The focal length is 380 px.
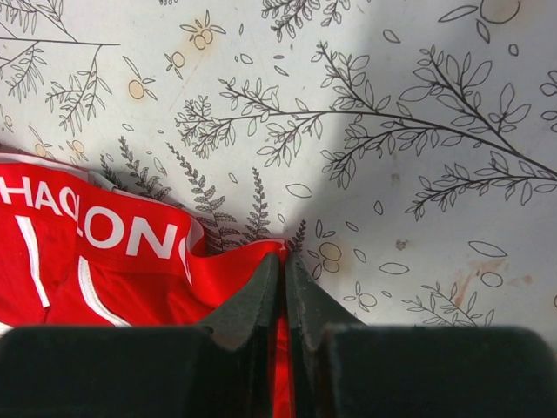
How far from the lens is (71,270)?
0.706 feet

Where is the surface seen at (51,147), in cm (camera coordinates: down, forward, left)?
(-3.3, 20.4, 12.2)

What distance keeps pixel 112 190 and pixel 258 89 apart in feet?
0.314

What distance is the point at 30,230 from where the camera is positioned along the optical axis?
0.238 meters

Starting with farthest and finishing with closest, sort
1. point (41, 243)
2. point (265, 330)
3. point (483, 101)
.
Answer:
1. point (41, 243)
2. point (483, 101)
3. point (265, 330)

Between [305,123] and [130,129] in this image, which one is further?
[130,129]

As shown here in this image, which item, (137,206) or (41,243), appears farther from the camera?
(41,243)

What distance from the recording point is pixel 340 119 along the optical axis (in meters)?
0.125

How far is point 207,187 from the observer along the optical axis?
0.536 ft

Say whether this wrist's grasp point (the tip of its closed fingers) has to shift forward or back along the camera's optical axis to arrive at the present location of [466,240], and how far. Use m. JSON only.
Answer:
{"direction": "back", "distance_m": 0.028}

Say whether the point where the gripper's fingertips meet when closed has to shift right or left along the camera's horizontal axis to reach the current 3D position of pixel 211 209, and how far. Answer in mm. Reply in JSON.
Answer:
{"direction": "left", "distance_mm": 32}

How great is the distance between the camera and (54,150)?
203 mm

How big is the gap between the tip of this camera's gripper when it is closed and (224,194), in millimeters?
38

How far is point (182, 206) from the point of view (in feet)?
0.576

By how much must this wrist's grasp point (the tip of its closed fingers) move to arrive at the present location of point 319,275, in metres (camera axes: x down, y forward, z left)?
(0.007, 0.005, -0.015)

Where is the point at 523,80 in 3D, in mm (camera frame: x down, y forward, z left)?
(-34, 99, -65)

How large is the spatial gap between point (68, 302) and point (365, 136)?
209 millimetres

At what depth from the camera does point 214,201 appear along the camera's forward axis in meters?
0.165

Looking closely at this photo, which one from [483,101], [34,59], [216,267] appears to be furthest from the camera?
[34,59]

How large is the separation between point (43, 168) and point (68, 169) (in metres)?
0.017

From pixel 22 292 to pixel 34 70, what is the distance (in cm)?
17.7

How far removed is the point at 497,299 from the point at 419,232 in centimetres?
3.3

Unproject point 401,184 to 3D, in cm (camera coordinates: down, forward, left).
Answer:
(-0.8, 12.4, -4.1)

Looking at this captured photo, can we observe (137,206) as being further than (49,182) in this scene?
No

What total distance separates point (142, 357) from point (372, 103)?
0.106 meters

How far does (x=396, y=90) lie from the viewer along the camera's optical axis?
0.374 ft

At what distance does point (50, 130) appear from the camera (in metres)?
0.199
